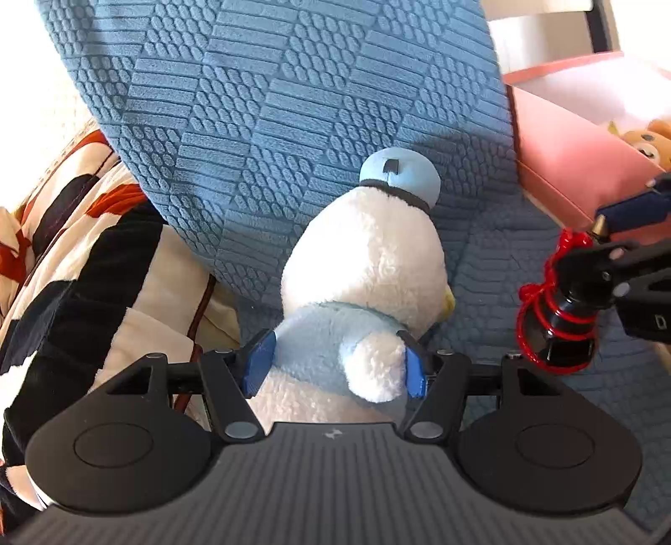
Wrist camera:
Would you say the figurine at pixel (562, 302) lies more than 10 centimeters from where the camera is? (Y/N)
Y
I'm trying to tell which is farther from the camera, the surface at (193, 61) or the white duck plush at pixel (369, 268).
The surface at (193, 61)
The surface at (203, 101) vs the surface at (238, 32): is the first one farther from the camera? (Y/N)
Y
The surface at (255, 273) is further than the surface at (149, 167) by how much? I need it in centimeters. No need to be exact.
About 9 centimeters
Which is nearest the camera out of the surface at (96, 297) and the surface at (112, 74)?
The surface at (112, 74)
